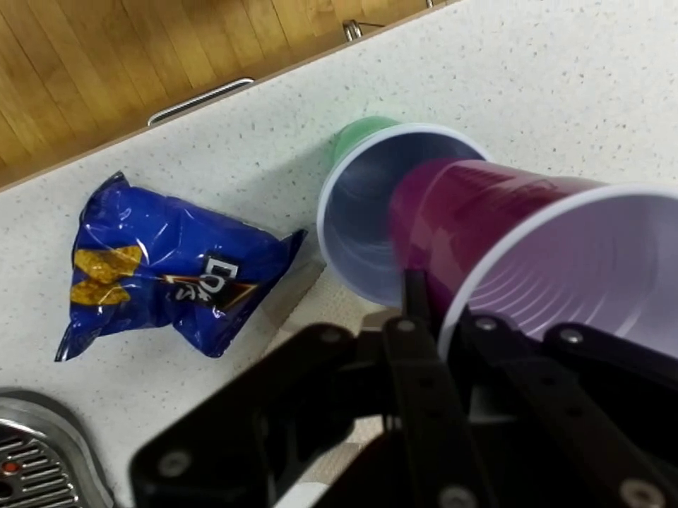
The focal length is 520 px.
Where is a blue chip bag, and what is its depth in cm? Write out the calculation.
Pixel: (168, 264)
Opposite edges: (71, 261), (248, 317)
Span in pixels = √((248 − 71)² + (317 − 261)²) = 186 px
Actual span ≈ 11.4 cm
Depth = focal length × actual span / span in pixels = 520 × 11.4 / 186 = 31.9 cm
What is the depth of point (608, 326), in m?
0.18
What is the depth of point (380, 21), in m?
1.14
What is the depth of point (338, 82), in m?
0.33
